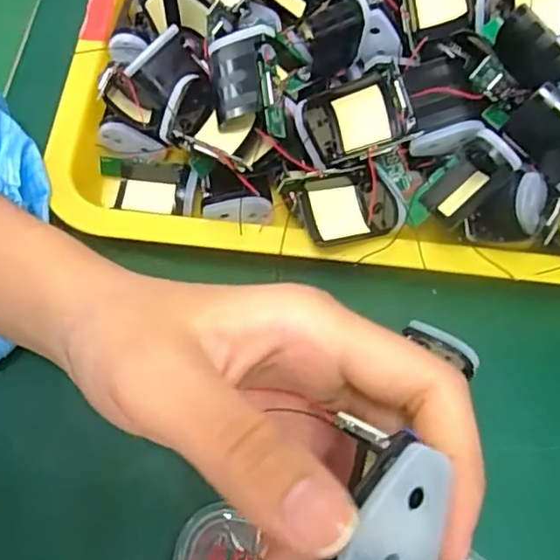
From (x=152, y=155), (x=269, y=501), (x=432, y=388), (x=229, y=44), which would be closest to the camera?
(x=269, y=501)

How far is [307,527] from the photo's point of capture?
127 mm

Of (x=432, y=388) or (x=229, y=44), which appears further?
(x=229, y=44)

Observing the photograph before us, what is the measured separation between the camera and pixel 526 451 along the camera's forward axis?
290mm

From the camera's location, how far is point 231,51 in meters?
0.283

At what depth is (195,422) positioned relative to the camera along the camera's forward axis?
0.138 meters

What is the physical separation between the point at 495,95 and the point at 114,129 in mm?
186

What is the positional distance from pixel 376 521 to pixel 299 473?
0.061 feet

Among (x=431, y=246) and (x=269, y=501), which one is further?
(x=431, y=246)

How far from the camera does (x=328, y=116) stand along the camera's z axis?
29.0 cm

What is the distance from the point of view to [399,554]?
135 millimetres

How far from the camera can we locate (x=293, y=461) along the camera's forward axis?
133 millimetres

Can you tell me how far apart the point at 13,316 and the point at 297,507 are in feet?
0.435

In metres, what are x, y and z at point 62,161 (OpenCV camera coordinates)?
(-0.108, -0.059, 0.298)

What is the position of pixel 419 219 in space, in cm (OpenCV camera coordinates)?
(6.7, -2.9, 29.7)

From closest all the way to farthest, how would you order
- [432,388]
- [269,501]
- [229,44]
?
[269,501], [432,388], [229,44]

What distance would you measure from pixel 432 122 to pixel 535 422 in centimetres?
14.9

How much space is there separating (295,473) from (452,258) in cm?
18.6

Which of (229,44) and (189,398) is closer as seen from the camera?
(189,398)

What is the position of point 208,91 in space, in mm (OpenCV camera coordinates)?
(-36, -94, 300)

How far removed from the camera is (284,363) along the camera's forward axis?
0.168 metres

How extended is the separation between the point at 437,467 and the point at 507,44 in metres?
0.213

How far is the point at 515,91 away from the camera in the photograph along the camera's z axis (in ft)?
0.935
